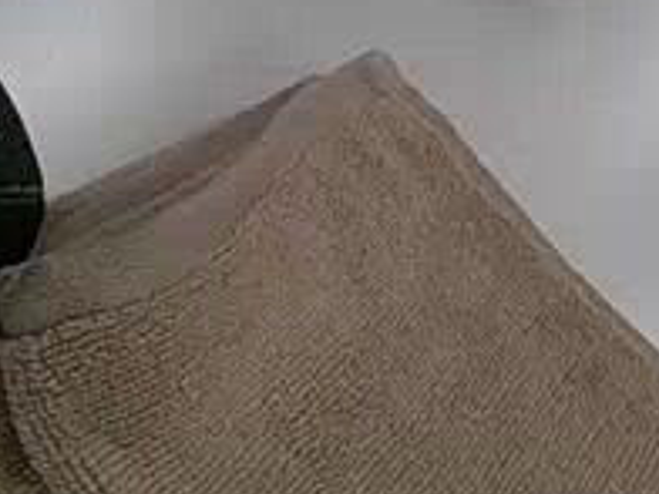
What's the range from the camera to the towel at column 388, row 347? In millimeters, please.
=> 234 millimeters
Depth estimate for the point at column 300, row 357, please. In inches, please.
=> 8.5 inches
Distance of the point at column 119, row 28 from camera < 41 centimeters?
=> Yes
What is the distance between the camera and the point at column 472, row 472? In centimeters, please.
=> 22.7 centimeters
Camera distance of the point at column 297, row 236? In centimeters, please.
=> 23.3 centimeters
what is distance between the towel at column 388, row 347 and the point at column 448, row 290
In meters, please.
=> 0.036 meters
